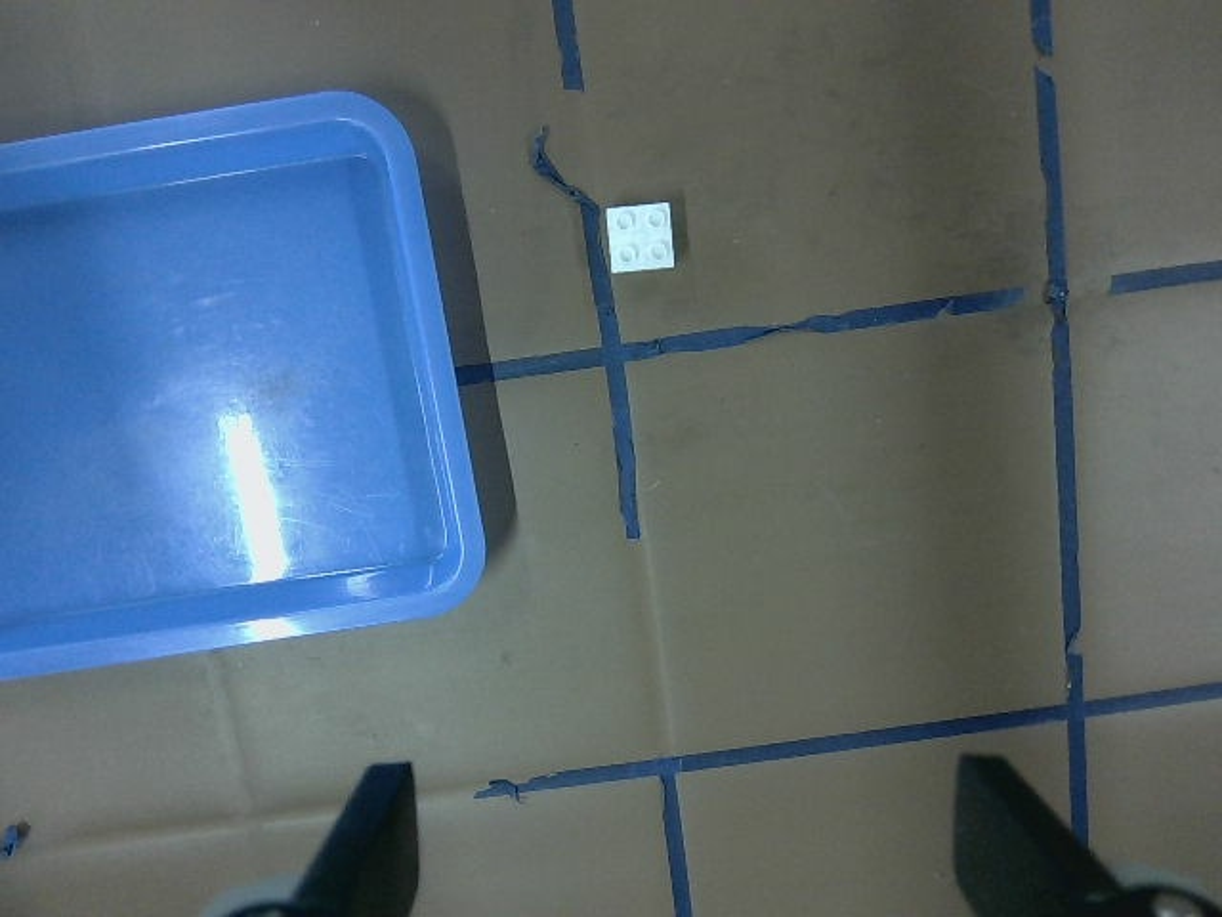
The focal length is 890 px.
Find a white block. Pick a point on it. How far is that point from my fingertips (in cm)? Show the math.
Where the fingertips would meet: pixel (681, 780), depth ≈ 16.0 cm
White block: pixel (638, 230), depth ≈ 44.0 cm
Ahead = object depth − fingertip depth = 44.0 − 16.0 = 28.0 cm
Right of the fingertips ≈ 0.0 cm
Down from the fingertips ≈ -17.2 cm
Straight-line distance = √(ahead² + right² + down²) = √(28.0² + 0.0² + (-17.2)²) = 32.9 cm
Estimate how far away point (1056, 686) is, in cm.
50.5
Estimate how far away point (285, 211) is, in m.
0.454
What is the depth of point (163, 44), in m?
0.441
